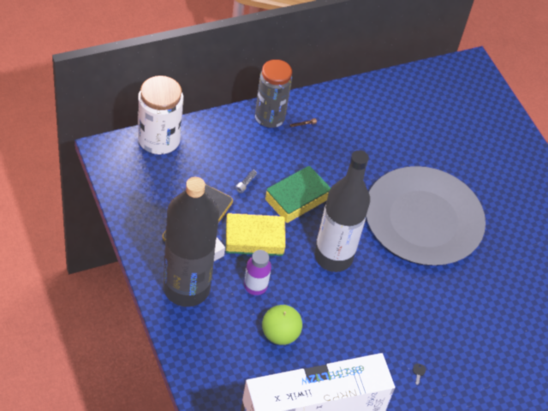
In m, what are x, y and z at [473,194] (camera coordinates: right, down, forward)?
(0.398, -0.021, 2.308)

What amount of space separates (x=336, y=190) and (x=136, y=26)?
151.9 centimetres

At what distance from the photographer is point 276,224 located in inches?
86.46

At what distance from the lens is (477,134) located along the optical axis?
2.430 meters

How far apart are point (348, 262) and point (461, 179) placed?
0.342m

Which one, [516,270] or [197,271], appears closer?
[197,271]

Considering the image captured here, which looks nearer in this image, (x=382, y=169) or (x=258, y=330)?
(x=258, y=330)

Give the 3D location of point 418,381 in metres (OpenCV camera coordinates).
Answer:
(0.257, 0.314, 2.060)

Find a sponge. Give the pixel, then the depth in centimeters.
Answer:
(255, 234), 217.8 centimeters

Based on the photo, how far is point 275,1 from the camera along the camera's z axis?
2.837m

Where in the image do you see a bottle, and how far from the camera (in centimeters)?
(343, 217), 204.6 centimeters

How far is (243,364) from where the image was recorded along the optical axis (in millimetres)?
2046

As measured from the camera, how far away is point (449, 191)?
7.601 feet

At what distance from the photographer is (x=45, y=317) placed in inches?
109.01

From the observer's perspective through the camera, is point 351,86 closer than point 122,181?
No

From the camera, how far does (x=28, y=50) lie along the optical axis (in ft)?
10.736

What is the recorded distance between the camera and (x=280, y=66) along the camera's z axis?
7.501ft

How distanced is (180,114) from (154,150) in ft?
0.327

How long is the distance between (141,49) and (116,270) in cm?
74.6
